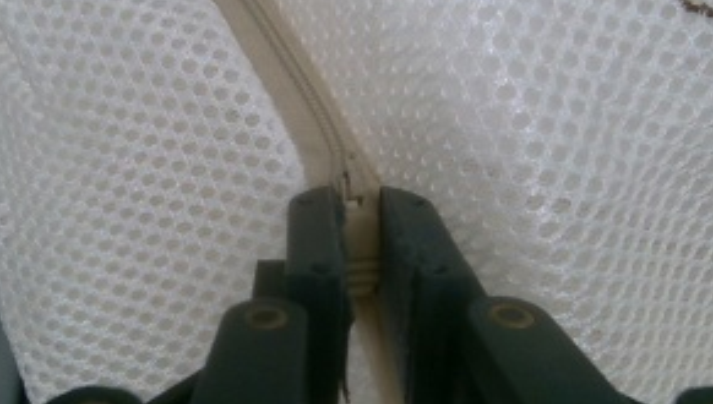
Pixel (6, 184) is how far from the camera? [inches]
3.7 inches.
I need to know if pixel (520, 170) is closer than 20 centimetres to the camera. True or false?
True.
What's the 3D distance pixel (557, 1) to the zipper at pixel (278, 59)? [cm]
5.4 centimetres.
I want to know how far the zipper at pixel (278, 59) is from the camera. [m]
0.097 metres.
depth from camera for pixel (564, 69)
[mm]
106 millimetres.
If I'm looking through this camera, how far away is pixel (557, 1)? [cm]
10.5 centimetres.
